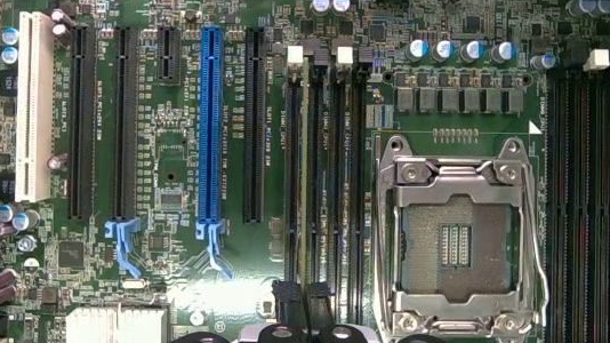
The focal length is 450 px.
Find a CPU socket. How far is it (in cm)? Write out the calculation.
Pixel: (457, 263)
Endpoints: (458, 336), (462, 158)
Size in pixels = sqrt((462 - 458)**2 + (336 - 158)**2) = 178 px
Physical size ~ 8.3 cm
Depth = focal length * physical size / size in pixels = 450 * 8.3 / 178 = 21.0 cm
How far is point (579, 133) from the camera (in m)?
0.212
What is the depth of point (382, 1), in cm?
21.6
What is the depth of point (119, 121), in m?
0.213
